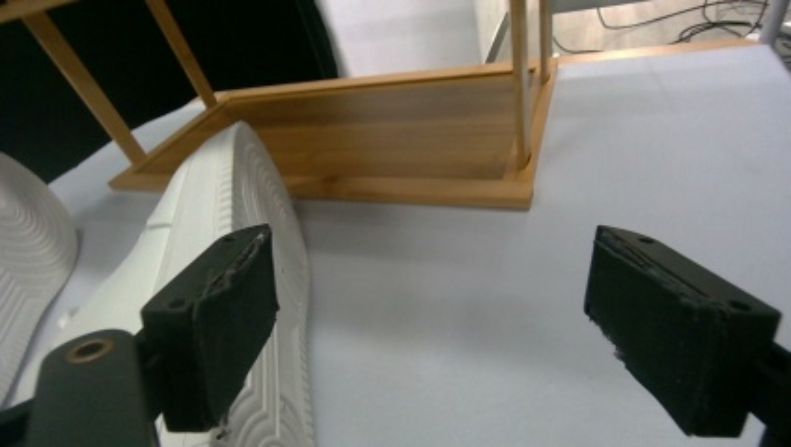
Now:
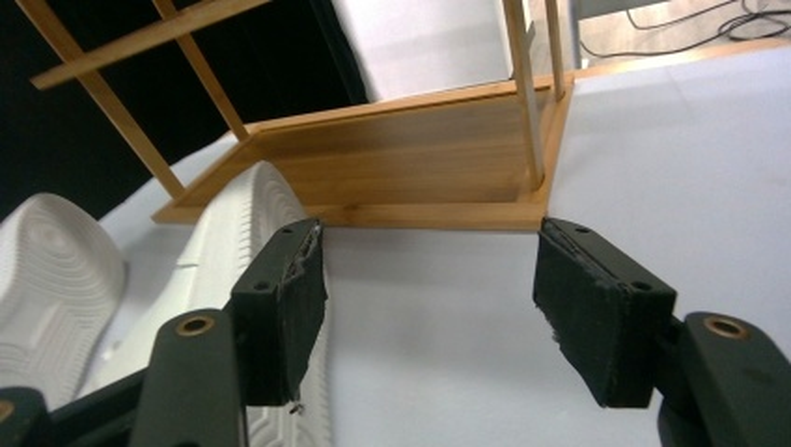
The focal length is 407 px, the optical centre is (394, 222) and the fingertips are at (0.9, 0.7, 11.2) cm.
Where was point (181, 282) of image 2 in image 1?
[153, 243]
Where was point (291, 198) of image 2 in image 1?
[270, 164]
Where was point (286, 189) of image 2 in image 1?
[264, 154]
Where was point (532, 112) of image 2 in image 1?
[525, 92]
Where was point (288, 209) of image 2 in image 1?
[267, 174]
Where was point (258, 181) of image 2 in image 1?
[238, 142]
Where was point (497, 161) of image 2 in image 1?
[482, 139]
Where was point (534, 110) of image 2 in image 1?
[526, 90]
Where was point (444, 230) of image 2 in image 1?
[428, 205]
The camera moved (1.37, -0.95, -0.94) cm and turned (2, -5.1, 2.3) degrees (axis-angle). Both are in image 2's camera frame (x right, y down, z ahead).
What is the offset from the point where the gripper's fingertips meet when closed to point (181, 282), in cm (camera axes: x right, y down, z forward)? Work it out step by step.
Same point in image 1: (153, 243)
Lens distortion: small
With the camera's turn undone = (153, 243) rotated by (-2, 5.1, -2.3) degrees = (200, 265)
Shift in x = 200 − 181 = 19 px
Pixels from centre = 200 − 394 = -194 px
Depth = (focal length × move right − pixels from centre × move ahead) ÷ shift = (407 × 1.37 − (-194) × (-0.94)) ÷ 19 = (557.59 − 182.36) ÷ 19 = 375.23 ÷ 19 = 19.7 cm
Right of the camera = (x − centre x) × depth ÷ focal length = (181 − 394) × 19.7 ÷ 407 = -10.3 cm
Down from the camera = (y − centre y) × depth ÷ focal length = (282 − 222) × 19.7 ÷ 407 = 2.9 cm
Offset = (right, down, depth) − fingertips = (-10.3, 2.9, 19.7) − (0.9, 0.7, 11.2) = (-11.2, 2.2, 8.5) cm
Between the fingers? no
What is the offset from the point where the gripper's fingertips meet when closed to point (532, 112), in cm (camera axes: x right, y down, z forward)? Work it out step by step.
Same point in image 1: (525, 92)
Lens distortion: small
With the camera's turn undone = (525, 92) rotated by (-2, 5.1, -2.3) degrees = (559, 98)
Shift in x = 559 − 532 = 27 px
Pixels from centre = 559 − 394 = 165 px
Depth = (focal length × move right − pixels from centre × move ahead) ÷ shift = (407 × 1.37 − 165 × (-0.94)) ÷ 27 = (557.59 − (-155.1)) ÷ 27 = 712.69 ÷ 27 = 26.4 cm
Right of the camera = (x − centre x) × depth ÷ focal length = (532 − 394) × 26.4 ÷ 407 = 9.0 cm
Down from the camera = (y − centre y) × depth ÷ focal length = (112 − 222) × 26.4 ÷ 407 = -7.1 cm
Offset = (right, down, depth) − fingertips = (9.0, -7.1, 26.4) − (0.9, 0.7, 11.2) = (8.1, -7.8, 15.2) cm
Between the fingers? no
